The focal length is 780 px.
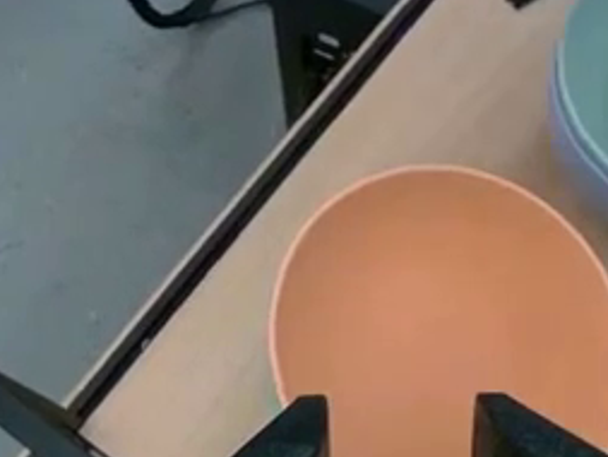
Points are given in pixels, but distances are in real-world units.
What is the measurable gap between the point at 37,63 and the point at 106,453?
4.241 feet

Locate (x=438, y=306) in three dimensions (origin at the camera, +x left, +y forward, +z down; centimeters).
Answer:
(-6.2, 35.3, 3.6)

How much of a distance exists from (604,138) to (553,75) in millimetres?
45

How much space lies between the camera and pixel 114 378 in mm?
405

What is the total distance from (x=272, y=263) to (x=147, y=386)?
91mm

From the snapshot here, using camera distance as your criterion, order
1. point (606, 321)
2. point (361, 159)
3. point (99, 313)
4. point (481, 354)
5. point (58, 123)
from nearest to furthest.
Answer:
1. point (606, 321)
2. point (481, 354)
3. point (361, 159)
4. point (99, 313)
5. point (58, 123)

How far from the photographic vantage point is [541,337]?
0.338 metres

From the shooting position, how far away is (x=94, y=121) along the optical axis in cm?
147.1

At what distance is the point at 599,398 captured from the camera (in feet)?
1.006

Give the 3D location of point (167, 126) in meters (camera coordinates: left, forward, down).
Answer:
(0.250, 1.462, -0.185)

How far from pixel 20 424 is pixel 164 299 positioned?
0.595 ft

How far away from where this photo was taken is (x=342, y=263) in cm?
32.4

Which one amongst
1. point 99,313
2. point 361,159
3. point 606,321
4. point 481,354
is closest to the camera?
point 606,321

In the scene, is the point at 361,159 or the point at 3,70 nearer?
the point at 361,159

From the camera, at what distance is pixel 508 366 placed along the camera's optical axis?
34.7 cm

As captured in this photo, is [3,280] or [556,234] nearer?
[556,234]

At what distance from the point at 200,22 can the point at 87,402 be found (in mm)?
1250

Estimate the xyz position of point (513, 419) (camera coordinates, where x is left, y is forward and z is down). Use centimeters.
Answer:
(-2.5, 9.1, 2.3)

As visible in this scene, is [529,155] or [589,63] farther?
[529,155]

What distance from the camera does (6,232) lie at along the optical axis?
54.45 inches

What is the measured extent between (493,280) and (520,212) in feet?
0.119

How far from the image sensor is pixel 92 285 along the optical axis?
1.337m

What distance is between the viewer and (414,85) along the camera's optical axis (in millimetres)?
464
